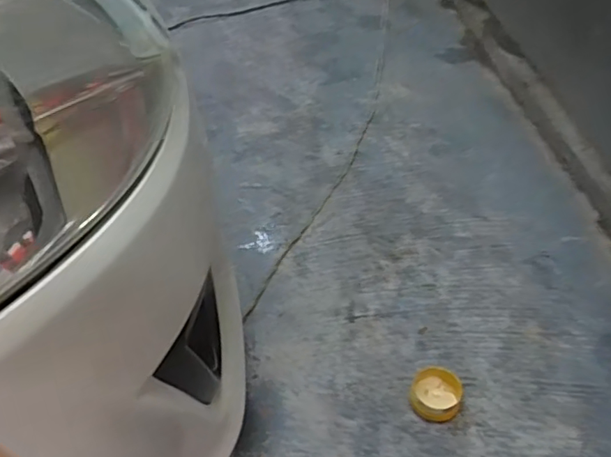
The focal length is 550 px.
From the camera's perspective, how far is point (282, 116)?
1.50 metres

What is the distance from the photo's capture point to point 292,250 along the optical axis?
123.4 cm

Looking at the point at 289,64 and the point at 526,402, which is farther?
the point at 289,64

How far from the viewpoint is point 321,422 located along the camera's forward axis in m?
0.95

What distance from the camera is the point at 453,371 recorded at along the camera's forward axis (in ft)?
3.19

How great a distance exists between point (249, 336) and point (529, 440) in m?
0.53

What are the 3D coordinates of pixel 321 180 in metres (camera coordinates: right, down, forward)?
(0.037, -0.116, 1.320)

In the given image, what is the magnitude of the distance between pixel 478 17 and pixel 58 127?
1.56 metres

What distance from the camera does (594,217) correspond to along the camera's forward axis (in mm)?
1221

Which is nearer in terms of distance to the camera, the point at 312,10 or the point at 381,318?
the point at 381,318

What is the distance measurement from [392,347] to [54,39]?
30.00 inches

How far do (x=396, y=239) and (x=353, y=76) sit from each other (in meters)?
0.54

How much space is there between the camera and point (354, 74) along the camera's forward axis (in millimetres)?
1524

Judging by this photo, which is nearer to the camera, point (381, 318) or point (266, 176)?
point (381, 318)

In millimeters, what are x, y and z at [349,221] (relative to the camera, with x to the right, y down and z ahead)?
(99, -17, 1255)

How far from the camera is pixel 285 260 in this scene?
1.22 m

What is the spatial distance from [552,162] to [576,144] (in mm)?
114

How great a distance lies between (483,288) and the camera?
112.5cm

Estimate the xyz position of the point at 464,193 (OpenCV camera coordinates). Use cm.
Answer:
(37.7, -8.3, 131.1)

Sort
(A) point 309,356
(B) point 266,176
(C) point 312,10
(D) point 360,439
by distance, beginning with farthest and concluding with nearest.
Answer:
(C) point 312,10
(B) point 266,176
(A) point 309,356
(D) point 360,439

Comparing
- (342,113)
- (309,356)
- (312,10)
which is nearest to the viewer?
(309,356)

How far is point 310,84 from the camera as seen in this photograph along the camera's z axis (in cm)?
159.6

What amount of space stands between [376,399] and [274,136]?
78.7 cm
